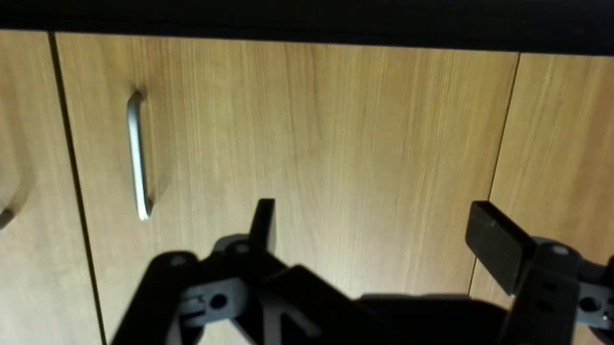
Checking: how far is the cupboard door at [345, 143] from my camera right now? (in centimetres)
36.2 cm
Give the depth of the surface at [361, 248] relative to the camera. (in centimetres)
40.9 cm
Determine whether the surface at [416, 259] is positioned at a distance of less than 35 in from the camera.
Yes
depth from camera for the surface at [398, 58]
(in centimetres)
35.2 cm
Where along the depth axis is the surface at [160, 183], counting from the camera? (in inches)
12.6 in
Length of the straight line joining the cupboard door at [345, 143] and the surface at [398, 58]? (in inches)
3.9 in
